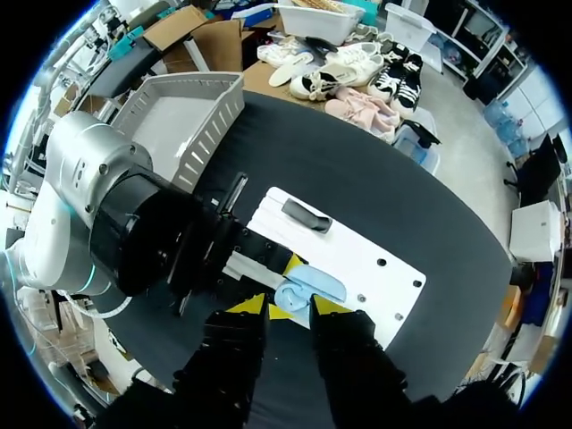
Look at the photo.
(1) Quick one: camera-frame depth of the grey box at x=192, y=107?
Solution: 0.328 meters
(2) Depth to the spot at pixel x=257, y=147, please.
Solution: 0.301 meters
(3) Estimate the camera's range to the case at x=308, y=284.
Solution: 0.130 meters
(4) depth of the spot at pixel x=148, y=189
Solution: 0.072 meters
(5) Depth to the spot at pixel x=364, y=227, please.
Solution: 0.272 meters
